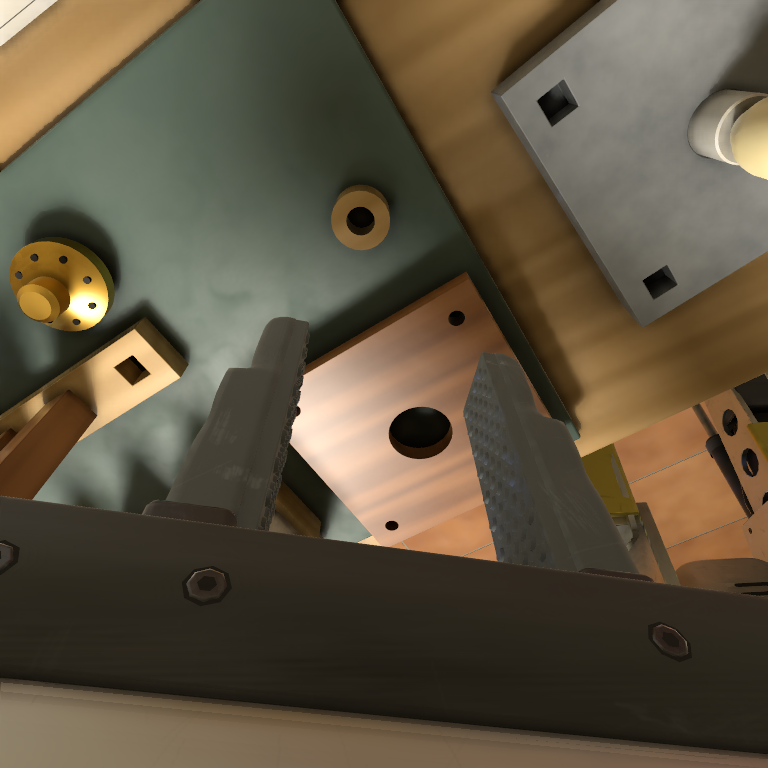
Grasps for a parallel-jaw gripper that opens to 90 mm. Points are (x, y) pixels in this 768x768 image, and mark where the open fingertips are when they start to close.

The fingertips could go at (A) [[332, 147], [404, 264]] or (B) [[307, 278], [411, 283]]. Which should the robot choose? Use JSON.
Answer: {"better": "A", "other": "misses"}

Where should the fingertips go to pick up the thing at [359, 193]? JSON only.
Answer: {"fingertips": [[314, 208], [409, 221]]}

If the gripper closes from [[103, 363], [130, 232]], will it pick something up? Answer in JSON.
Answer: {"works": false, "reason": "slips"}

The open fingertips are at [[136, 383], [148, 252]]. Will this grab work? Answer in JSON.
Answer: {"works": false, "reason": "misses"}

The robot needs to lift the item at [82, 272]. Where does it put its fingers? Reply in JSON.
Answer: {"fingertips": [[16, 321], [117, 243]]}

